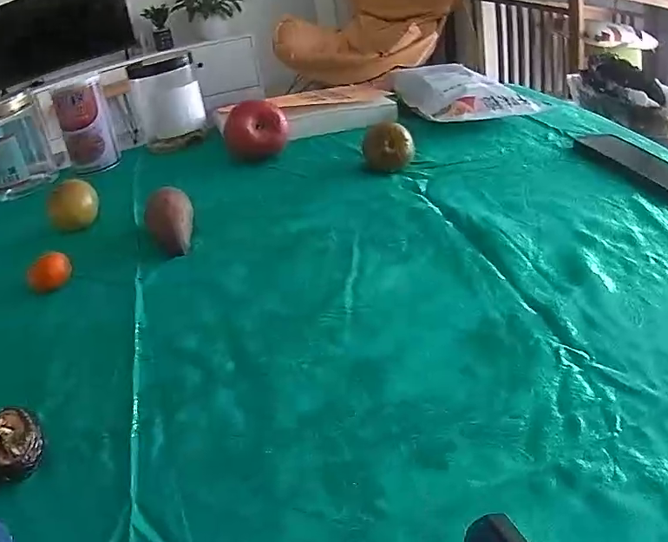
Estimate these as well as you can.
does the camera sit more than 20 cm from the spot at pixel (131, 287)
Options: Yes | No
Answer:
Yes
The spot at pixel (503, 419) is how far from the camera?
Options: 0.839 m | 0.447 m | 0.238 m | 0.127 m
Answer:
0.238 m
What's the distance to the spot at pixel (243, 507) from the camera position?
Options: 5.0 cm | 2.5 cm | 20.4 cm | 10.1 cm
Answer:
20.4 cm
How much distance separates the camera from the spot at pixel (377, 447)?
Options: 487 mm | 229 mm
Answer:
229 mm
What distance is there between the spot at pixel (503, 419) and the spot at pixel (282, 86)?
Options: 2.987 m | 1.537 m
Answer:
2.987 m
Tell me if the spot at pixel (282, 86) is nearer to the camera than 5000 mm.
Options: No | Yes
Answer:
Yes
